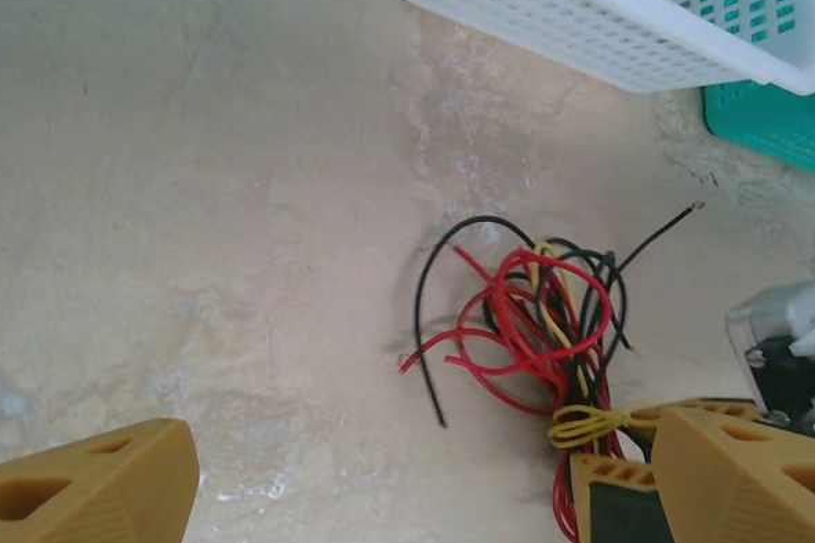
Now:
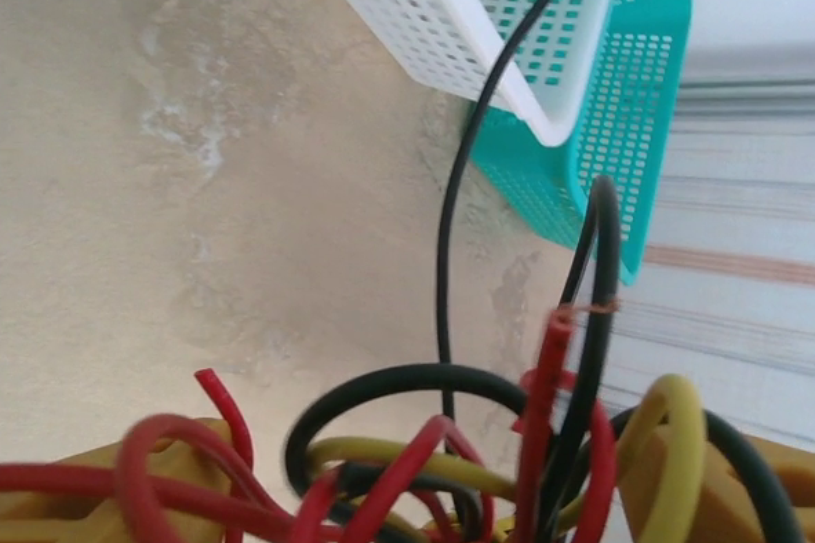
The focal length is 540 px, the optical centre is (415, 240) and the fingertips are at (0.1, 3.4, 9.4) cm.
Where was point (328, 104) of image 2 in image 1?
[565, 150]
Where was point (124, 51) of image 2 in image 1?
[408, 182]
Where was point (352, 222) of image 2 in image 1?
[626, 245]
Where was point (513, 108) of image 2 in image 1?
[748, 75]
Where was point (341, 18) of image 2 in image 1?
[549, 74]
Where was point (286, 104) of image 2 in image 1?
[531, 166]
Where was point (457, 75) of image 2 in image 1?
[677, 71]
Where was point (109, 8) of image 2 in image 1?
[390, 157]
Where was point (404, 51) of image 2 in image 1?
[616, 74]
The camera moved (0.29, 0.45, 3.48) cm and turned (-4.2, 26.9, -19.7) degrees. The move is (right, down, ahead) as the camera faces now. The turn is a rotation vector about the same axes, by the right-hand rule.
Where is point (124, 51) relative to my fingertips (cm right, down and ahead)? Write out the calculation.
Match in image 1: (408, 182)
Lens distortion: too large to triangulate
Depth: about 21.1 cm
Right of the camera: about -11.5 cm
Down from the camera: about -7.5 cm
Offset = (right, down, depth) - fingertips = (-11.5, -7.5, 21.1) - (0.1, 3.4, 9.4) = (-11.6, -10.9, 11.7) cm
If I closed now, would that point be between the fingertips? no
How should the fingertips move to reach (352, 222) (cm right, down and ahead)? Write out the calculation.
Match in image 1: (626, 245)
Lens distortion: small
With the camera's turn undone = (626, 245) rotated by (4.2, -26.9, 19.7) degrees = (361, 231)
Disparity in x = 361 - 352 = 9 px, too small to triangulate
Depth: about 33.6 cm
Right of the camera = (x - centre x) * depth / focal length = (352 - 415) * 33.6 / 540 = -3.9 cm
Down from the camera = (y - centre y) * depth / focal length = (222 - 240) * 33.6 / 540 = -1.1 cm
Offset = (right, down, depth) - fingertips = (-3.9, -1.1, 33.6) - (0.1, 3.4, 9.4) = (-4.0, -4.5, 24.2) cm
If I closed now, would that point be between the fingertips? no
